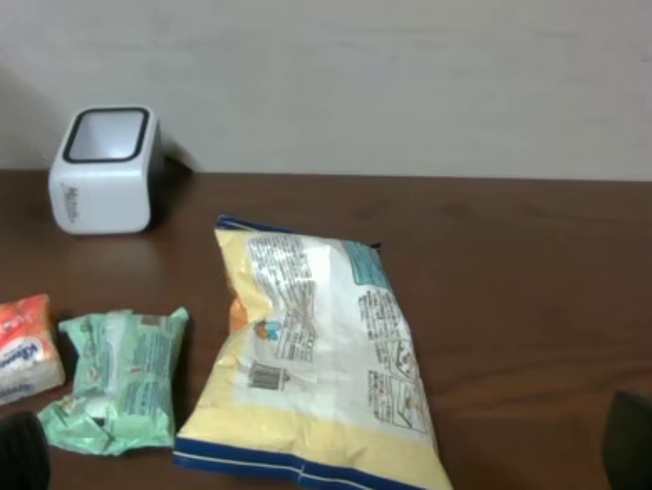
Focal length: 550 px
Q1. Is point (651,245) nearer to the camera than point (17,326), or the other way round?
(A) point (17,326)
(B) point (651,245)
A1. A

Q2. Does point (36,333) appear deeper in the image than point (342,143)?
(A) Yes
(B) No
A2. B

Q3. What distance is point (475,411) from the camera at?
(A) 31.3 centimetres
(B) 183.5 centimetres
(C) 101.8 centimetres
(D) 56.5 centimetres
A3. A

Q4. Point (552,5) — depth?
(A) 51.6 centimetres
(B) 78.3 centimetres
(C) 34.0 centimetres
A4. A

